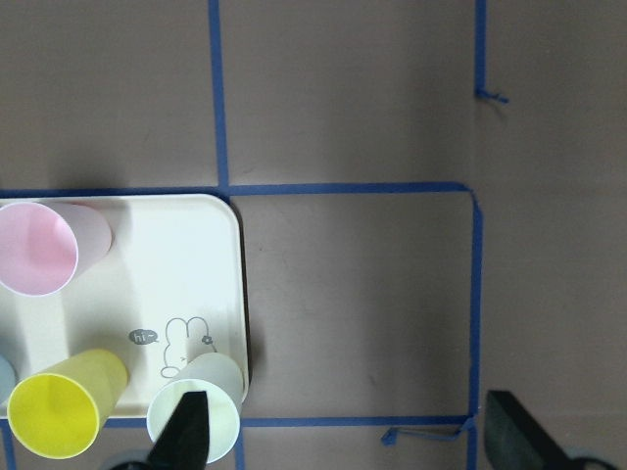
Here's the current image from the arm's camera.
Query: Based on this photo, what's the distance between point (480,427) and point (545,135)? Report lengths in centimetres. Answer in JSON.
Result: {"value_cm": 29.1}
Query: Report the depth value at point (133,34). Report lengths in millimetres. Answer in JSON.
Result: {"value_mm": 404}
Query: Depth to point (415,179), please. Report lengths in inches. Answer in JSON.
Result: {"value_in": 16.6}
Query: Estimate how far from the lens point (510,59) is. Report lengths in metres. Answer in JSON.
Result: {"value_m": 0.403}
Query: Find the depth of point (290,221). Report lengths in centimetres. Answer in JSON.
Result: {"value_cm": 42.8}
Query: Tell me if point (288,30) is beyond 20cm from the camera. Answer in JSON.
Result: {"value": true}
